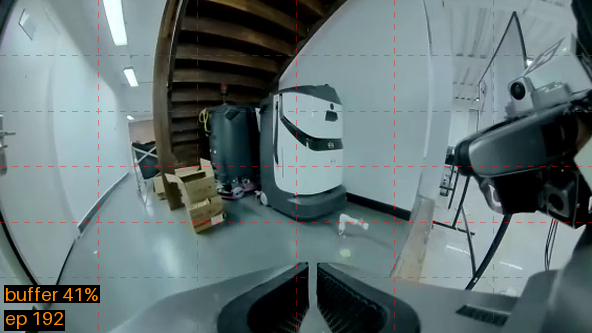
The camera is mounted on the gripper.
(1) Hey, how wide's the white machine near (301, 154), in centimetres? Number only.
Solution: 70.0
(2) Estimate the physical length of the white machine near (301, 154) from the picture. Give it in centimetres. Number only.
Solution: 98.8
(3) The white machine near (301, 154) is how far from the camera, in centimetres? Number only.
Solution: 112.3
